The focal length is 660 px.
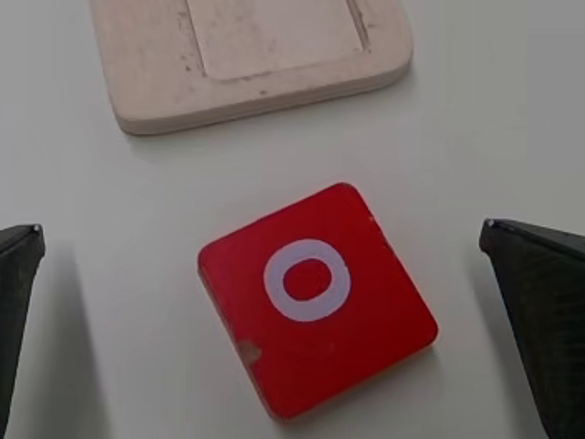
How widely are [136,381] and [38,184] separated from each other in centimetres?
4.1

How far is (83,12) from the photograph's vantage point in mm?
131

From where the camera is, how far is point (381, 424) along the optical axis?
11.2 cm

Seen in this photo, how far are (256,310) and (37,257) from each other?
3.5 centimetres

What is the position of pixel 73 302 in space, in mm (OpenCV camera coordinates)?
(-38, 15, 111)

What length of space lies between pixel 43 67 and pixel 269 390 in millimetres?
78

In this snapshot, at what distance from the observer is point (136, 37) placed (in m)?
0.124

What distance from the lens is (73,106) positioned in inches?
4.90

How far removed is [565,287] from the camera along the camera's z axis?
0.282ft

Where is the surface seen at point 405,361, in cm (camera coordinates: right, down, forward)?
(1.9, 2.4, 11.5)

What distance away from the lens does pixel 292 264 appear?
10.7cm

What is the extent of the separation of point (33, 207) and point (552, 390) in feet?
0.290

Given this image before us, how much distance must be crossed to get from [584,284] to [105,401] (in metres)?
0.074

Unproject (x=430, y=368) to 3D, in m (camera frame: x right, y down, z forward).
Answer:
(0.023, 0.025, 0.116)

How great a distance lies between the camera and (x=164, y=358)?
0.111 metres

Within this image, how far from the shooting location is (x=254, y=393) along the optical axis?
11.0cm

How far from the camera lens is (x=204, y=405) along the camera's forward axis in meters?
0.109

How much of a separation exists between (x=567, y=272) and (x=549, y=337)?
11mm
